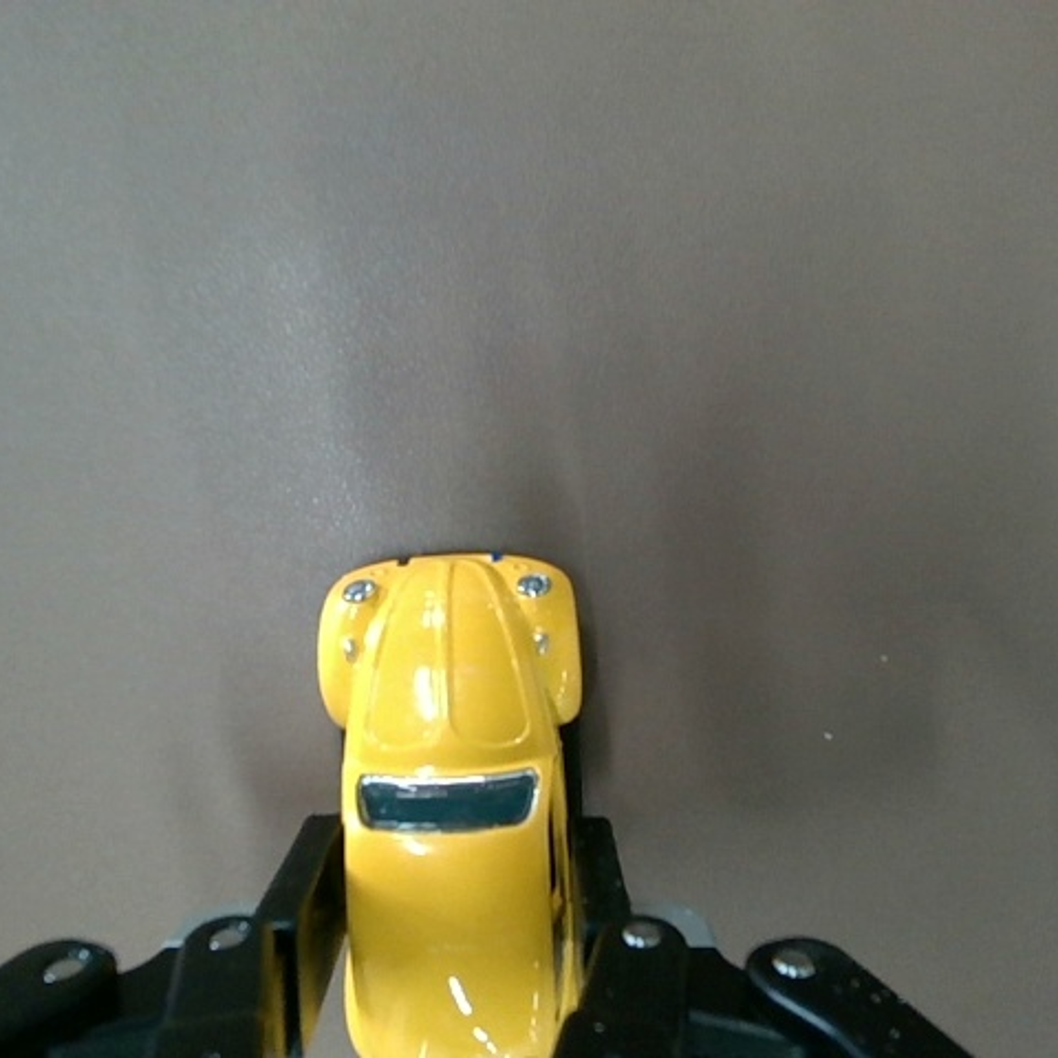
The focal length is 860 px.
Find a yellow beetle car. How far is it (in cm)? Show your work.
Position in the image: (446, 651)
Edges: (342, 805), (565, 805)
Size in the image = 565 − 342 = 223 px
Physical size ≈ 3.6 cm
Distance from the camera = focal length × physical size ÷ size in the image = 860 × 3.6 ÷ 223 = 13.9 cm
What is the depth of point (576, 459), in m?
0.164
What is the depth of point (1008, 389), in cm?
16.1
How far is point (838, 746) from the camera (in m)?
0.168
